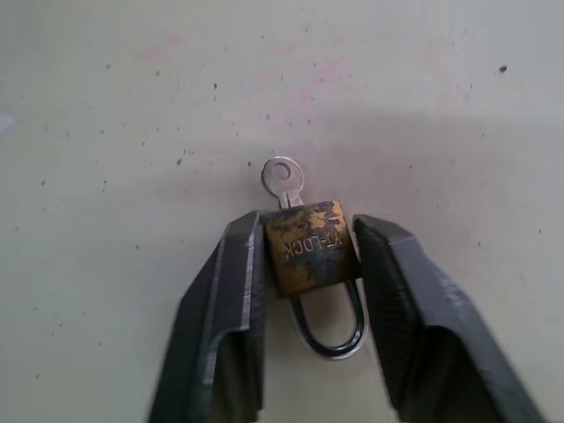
What is the depth value of pixel [373, 161]?
=> Approx. 11.9 cm
Give the depth of pixel [268, 240] relative to the camera.
=> Approx. 9.5 cm
Work out how far pixel [137, 240] is from pixel [326, 137].
=> Approx. 7.0 cm
Which is further into the scene, pixel [234, 263] or pixel [441, 230]?
=> Pixel [441, 230]
Estimate how far from the lens pixel [137, 240] is.
=> Approx. 10.6 cm
Checking: how far is pixel [498, 262] from my camera right now?
=> Approx. 11.1 cm
How far back from the lens is pixel [326, 137]?
=> Approx. 12.0 cm
